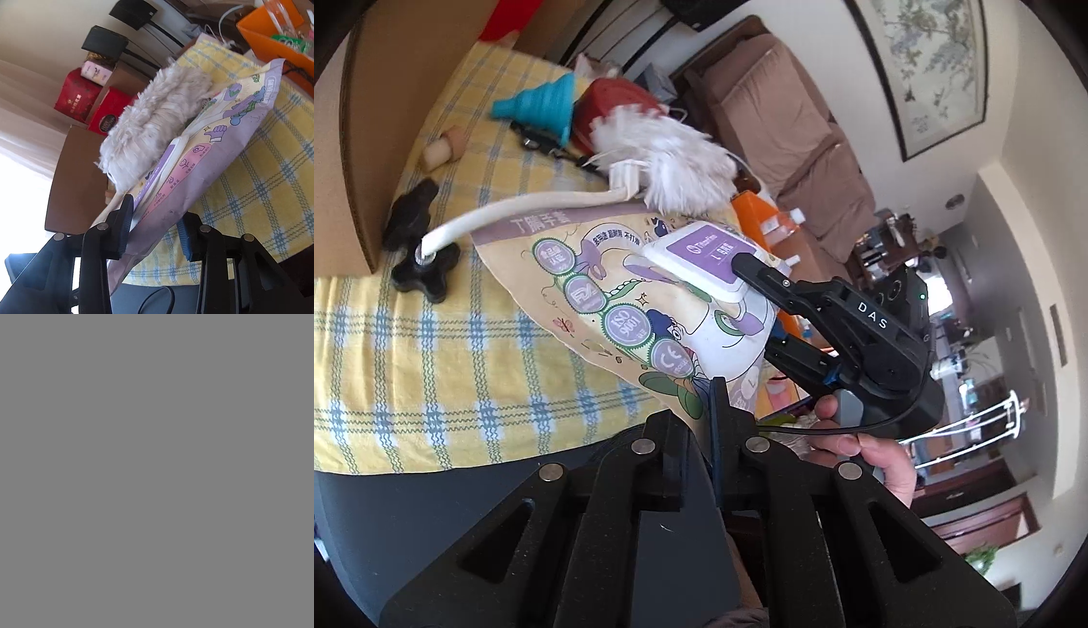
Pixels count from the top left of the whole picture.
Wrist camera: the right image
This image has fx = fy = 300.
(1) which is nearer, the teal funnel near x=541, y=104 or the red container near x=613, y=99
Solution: The closer one is the teal funnel.
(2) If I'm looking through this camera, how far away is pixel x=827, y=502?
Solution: 6.1 centimetres.
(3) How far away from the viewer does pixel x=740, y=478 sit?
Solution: I'd say 7.0 centimetres.
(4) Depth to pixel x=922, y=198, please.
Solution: Roughly 224.1 centimetres.
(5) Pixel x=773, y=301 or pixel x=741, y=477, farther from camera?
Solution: Pixel x=773, y=301.
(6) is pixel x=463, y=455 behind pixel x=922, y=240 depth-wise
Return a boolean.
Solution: false
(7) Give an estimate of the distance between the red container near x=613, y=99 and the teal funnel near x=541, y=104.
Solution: About 7.4 centimetres.
